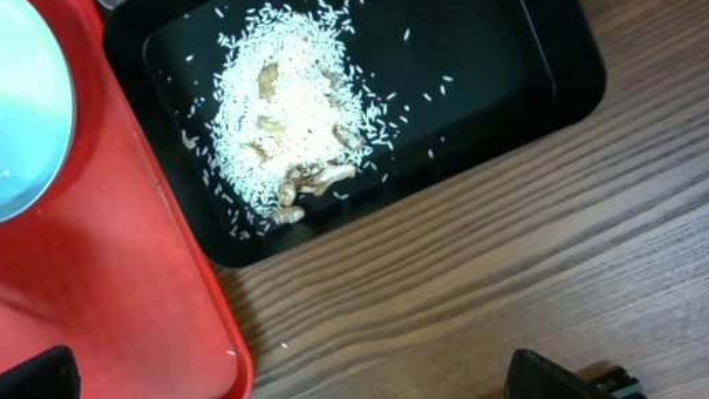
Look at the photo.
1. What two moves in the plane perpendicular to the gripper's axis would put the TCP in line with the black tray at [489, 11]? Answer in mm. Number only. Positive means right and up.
[+128, +66]
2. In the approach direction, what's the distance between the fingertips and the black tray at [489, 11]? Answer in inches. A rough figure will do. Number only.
10
